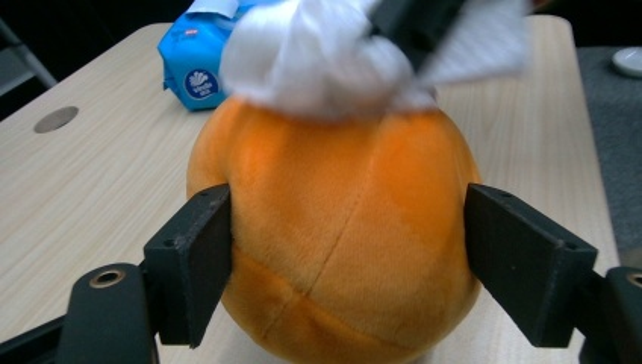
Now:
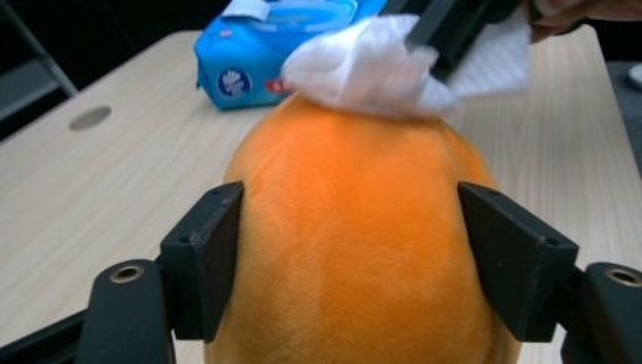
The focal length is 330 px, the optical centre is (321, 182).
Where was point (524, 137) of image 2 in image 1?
[493, 139]
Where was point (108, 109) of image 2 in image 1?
[75, 110]
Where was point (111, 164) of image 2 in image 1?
[77, 170]
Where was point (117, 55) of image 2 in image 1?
[95, 43]
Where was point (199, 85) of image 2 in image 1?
[166, 86]
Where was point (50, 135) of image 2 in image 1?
[14, 138]
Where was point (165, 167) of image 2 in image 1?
[132, 173]
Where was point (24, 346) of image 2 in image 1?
on the gripper
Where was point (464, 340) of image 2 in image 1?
out of view
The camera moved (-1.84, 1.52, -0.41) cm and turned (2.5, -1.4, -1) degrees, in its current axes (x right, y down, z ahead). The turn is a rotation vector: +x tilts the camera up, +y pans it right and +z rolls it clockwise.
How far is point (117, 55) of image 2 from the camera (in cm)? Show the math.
Match in image 1: (95, 43)
Lens distortion: small
Without the rotation = (95, 43) rotated by (-2.5, 1.4, 1) degrees = (113, 58)
Disparity in x = 113 - 117 = -4 px, too small to triangulate
Estimated depth ≈ 153.4 cm
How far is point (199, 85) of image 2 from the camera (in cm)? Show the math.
Match in image 1: (166, 86)
Lens distortion: small
Without the rotation = (166, 86) rotated by (-2.5, 1.4, 1) degrees = (179, 100)
Disparity in x = 179 - 199 = -20 px
Pixels from centre = 179 - 321 = -142 px
Depth = (focal length * move right - pixels from centre * move ahead) / disparity = (330 * (-1.84) - (-142) * (-0.41)) / (-20) = (-607.2 - 58.22) / (-20) = -665.42 / (-20) = 33.3 cm
